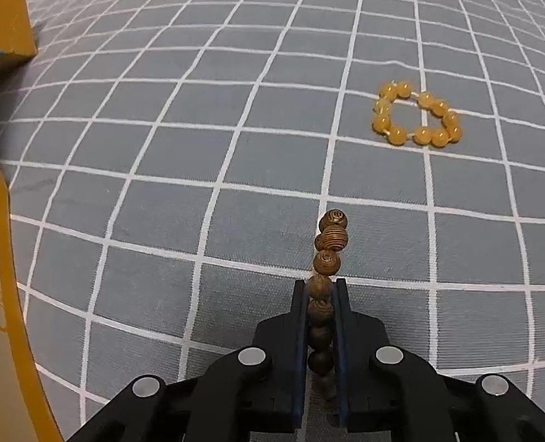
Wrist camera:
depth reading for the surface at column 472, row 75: 18.9 centimetres.
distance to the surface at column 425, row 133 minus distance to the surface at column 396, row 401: 10.1 centimetres.
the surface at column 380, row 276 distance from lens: 13.3 centimetres.
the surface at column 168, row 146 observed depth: 17.3 centimetres.
